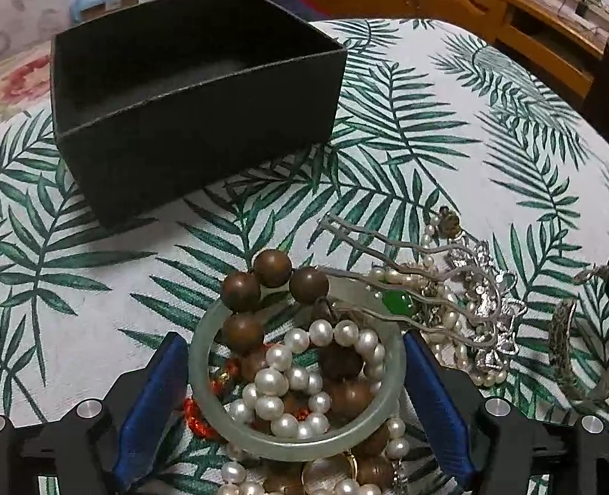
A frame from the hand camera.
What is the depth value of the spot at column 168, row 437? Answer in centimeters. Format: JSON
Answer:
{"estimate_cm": 10.4}
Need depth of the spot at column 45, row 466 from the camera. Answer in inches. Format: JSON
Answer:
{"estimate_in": 2.1}
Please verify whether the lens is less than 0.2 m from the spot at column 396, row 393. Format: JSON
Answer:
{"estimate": true}
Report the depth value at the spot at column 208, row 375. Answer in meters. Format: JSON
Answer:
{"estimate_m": 0.112}
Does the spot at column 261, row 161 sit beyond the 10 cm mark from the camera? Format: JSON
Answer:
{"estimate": true}
